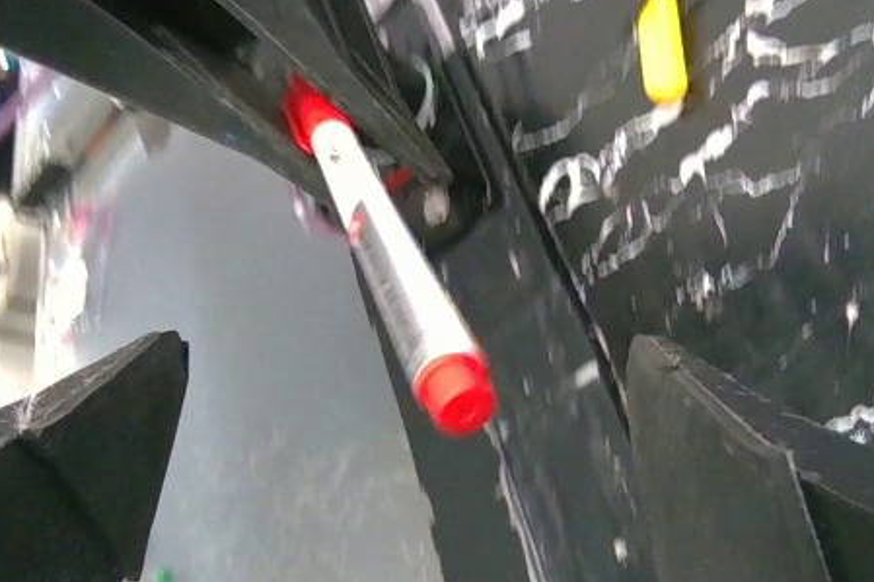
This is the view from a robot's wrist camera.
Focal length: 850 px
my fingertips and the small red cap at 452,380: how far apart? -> 3.2 cm
